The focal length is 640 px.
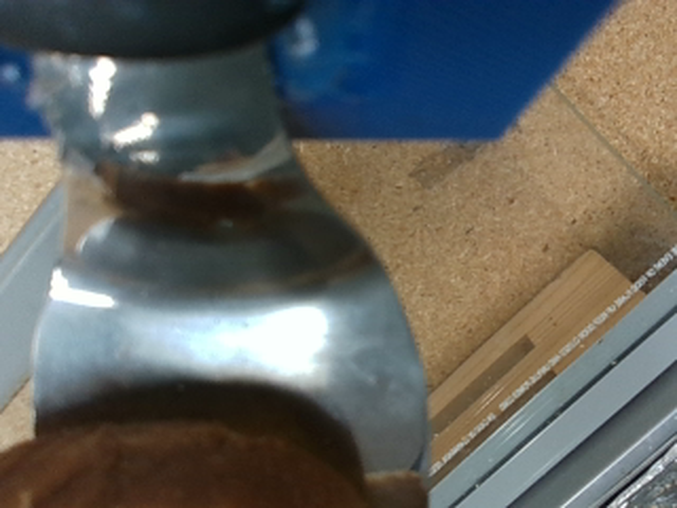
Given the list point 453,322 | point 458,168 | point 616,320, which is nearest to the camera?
point 616,320

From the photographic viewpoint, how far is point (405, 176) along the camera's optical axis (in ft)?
0.816

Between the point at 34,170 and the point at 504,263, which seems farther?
the point at 504,263

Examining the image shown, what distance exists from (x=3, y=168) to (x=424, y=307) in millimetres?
169

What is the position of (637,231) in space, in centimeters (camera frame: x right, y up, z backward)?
(12.1, 0.8, -27.2)

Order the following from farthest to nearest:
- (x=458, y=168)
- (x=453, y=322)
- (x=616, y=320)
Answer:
1. (x=453, y=322)
2. (x=458, y=168)
3. (x=616, y=320)

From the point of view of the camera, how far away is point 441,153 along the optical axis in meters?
0.247

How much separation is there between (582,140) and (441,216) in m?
0.061

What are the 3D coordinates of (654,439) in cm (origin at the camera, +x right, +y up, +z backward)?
(9.7, -5.9, -20.6)

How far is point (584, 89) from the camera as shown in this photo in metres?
0.245

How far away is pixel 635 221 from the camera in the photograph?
0.270 m

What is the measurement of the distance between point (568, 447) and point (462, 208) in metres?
0.096

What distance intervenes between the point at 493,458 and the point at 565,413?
0.097ft

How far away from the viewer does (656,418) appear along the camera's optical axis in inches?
8.15

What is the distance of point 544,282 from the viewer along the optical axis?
0.276 metres

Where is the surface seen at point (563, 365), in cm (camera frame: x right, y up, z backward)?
(7.2, -3.8, -21.7)

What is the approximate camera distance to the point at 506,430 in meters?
0.224

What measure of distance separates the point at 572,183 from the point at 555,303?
0.049m

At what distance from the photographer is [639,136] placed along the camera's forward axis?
25.6 centimetres

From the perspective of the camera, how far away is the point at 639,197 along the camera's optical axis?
0.266m

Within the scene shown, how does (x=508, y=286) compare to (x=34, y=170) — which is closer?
(x=34, y=170)

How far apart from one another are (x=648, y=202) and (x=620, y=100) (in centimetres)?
4.6
